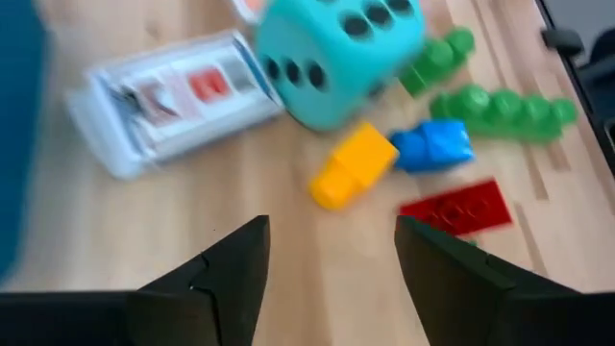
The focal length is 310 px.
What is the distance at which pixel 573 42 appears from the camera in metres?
0.355

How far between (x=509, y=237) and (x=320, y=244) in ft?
0.531

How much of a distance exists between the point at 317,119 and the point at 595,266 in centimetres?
27.4

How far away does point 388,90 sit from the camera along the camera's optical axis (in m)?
0.264

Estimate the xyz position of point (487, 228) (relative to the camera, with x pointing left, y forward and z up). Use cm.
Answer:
(-11.5, 20.0, -3.4)

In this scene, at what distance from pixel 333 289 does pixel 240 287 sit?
0.137m

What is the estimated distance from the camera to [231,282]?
66 millimetres

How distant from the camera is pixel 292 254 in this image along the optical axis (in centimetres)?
19.7

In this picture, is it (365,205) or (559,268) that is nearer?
(365,205)

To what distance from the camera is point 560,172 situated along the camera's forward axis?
0.955ft

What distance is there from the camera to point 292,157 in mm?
218

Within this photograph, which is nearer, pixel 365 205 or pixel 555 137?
pixel 365 205

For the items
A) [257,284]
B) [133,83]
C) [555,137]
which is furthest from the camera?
[555,137]

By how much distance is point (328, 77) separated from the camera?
172 mm

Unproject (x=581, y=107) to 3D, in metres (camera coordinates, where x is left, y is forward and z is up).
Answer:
(-0.294, 0.332, 0.074)

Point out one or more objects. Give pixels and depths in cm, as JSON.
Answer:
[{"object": "small yellow brick", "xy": [353, 165], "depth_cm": 19.4}, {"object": "blue brick", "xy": [430, 145], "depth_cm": 21.7}, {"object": "red brick", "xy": [457, 208], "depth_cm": 20.9}]

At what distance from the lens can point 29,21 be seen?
0.170m

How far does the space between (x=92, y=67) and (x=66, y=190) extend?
0.270 feet
